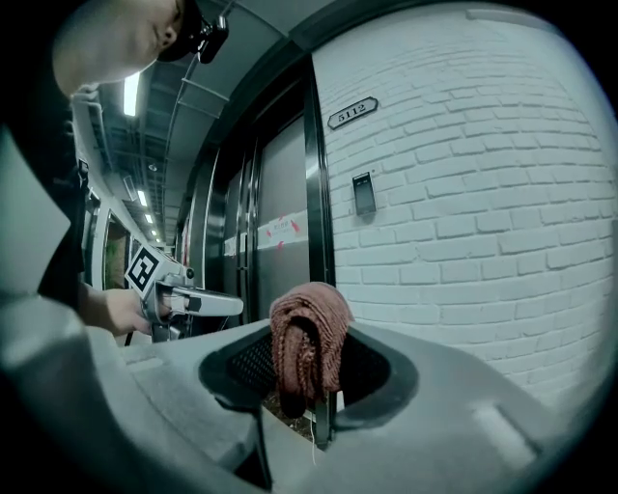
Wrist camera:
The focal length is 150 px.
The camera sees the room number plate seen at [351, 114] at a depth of 55 cm.
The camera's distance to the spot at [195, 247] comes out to 182 cm.
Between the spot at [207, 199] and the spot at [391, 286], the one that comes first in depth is the spot at [391, 286].
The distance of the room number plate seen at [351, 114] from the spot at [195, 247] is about 236 cm.
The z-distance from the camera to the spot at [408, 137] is 40 cm.
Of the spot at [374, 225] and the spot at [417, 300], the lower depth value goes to the spot at [417, 300].
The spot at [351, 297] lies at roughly 51 cm from the camera.
